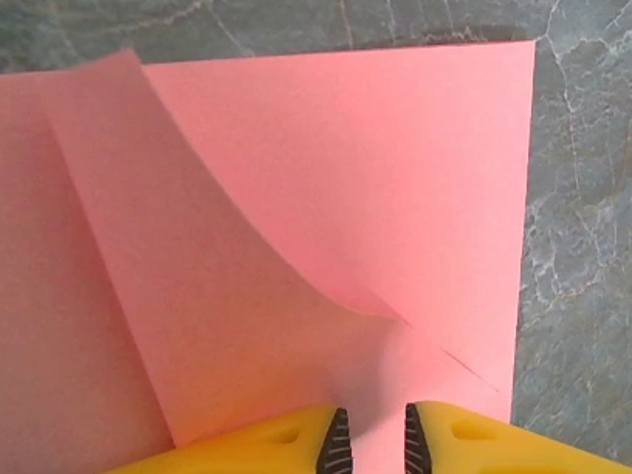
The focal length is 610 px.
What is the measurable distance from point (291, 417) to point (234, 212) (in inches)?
1.18

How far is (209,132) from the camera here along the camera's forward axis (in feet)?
0.231

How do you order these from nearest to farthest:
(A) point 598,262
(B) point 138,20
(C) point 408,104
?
1. (B) point 138,20
2. (C) point 408,104
3. (A) point 598,262

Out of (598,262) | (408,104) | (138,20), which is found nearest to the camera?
(138,20)

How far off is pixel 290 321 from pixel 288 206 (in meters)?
0.016

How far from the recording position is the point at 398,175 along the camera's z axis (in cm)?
8.8

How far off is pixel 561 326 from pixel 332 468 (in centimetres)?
6.6

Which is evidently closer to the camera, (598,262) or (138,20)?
(138,20)

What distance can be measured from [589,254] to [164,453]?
0.299 ft

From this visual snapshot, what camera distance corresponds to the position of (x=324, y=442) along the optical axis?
78 mm

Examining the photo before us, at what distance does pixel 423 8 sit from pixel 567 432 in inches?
4.07

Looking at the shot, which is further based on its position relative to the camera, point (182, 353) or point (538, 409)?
point (538, 409)

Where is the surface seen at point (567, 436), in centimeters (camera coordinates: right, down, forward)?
(5.8, 4.6, 13.8)

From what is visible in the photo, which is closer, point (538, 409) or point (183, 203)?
point (183, 203)

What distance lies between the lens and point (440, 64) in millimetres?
87

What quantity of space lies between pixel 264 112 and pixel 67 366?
0.118ft

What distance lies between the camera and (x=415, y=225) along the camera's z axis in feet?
0.303

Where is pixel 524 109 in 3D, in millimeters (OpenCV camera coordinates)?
(35, -22, 100)

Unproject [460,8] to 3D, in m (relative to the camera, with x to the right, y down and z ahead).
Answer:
(0.021, -0.034, 0.087)

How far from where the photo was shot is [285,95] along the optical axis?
7.4cm

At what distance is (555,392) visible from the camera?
0.130m

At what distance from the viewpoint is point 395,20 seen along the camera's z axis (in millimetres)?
81

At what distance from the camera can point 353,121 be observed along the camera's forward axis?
81 millimetres
